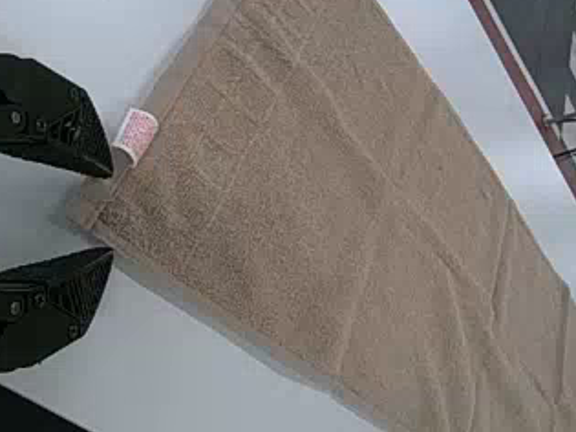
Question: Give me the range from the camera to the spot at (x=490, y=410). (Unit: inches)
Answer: Around 17.4 in.

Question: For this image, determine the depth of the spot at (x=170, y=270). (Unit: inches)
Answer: Around 9.2 in.

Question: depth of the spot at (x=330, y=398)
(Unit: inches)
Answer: Around 12.0 in.

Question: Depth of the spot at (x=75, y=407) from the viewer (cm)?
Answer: Around 19.1 cm.

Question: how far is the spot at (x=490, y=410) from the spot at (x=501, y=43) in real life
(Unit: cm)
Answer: Around 314.4 cm.

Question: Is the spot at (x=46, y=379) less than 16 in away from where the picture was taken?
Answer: Yes.

